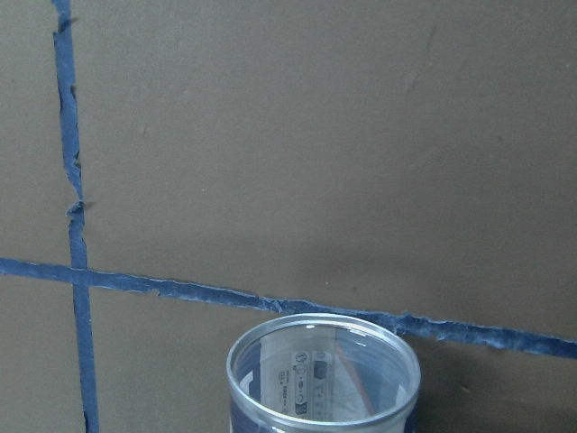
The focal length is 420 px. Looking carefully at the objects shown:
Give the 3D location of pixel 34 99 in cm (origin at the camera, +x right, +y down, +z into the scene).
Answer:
(-12.9, -6.0, 21.2)

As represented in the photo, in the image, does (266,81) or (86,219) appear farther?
(86,219)

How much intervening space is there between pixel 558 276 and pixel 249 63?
0.160 m

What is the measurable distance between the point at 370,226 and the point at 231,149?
0.073 metres

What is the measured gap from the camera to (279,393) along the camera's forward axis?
0.633 feet

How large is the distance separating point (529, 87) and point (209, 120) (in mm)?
134

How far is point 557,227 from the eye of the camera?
172mm

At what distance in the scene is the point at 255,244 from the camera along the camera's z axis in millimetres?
202

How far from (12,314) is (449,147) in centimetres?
25.5

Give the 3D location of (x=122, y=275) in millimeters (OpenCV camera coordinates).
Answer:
(-89, 30, 223)

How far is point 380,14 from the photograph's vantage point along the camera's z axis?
0.555 ft

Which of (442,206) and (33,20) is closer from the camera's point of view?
(442,206)

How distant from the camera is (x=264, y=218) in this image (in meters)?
0.198

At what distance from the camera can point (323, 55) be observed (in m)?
0.177

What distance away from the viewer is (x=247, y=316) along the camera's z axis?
0.693 feet

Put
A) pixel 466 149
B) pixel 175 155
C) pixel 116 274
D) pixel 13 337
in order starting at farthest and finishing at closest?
pixel 13 337
pixel 116 274
pixel 175 155
pixel 466 149

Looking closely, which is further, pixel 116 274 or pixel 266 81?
pixel 116 274

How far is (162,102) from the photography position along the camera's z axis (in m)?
0.197

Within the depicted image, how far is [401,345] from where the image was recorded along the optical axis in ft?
0.598

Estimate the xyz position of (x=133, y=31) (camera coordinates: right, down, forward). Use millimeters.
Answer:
(-71, -87, 193)

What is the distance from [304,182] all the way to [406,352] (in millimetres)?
86

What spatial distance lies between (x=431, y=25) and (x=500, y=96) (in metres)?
0.039

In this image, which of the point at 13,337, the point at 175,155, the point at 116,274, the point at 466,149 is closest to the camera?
the point at 466,149
